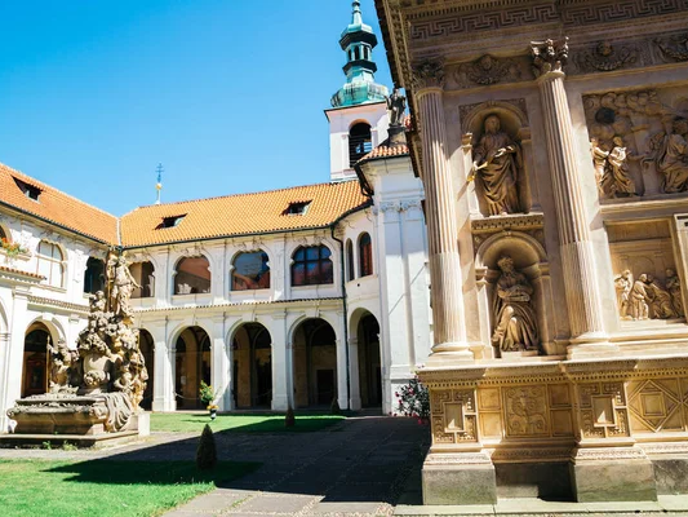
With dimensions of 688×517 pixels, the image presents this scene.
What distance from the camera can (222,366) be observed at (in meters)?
29.0

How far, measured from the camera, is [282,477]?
9118mm

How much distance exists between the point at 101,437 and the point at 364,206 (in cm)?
1547

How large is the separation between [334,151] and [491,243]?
28207 mm

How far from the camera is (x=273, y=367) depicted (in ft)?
92.1

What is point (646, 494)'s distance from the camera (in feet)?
21.6

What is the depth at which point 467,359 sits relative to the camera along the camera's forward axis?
7308 mm

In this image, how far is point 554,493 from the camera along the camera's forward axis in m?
6.96

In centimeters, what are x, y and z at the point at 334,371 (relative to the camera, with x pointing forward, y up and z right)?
(3225, -691, -56)

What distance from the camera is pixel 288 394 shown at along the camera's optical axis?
27.7 m

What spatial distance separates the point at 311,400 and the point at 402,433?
17.5 meters

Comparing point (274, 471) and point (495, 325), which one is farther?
point (274, 471)

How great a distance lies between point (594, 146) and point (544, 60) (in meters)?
1.56

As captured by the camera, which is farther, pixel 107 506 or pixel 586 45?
pixel 586 45

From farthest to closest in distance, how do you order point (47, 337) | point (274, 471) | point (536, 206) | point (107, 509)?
1. point (47, 337)
2. point (274, 471)
3. point (536, 206)
4. point (107, 509)

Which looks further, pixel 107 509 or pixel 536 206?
pixel 536 206

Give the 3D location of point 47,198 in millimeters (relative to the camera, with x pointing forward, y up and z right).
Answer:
(27823, 3177, -15730)

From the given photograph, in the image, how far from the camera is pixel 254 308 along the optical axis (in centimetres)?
2900

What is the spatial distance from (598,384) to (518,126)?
13.3ft

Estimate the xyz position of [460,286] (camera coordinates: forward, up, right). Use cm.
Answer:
(778, -41, 171)

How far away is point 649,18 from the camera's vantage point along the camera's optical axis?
830cm

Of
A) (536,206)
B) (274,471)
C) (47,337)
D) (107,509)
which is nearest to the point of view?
(107,509)

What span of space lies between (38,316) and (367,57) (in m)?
28.3
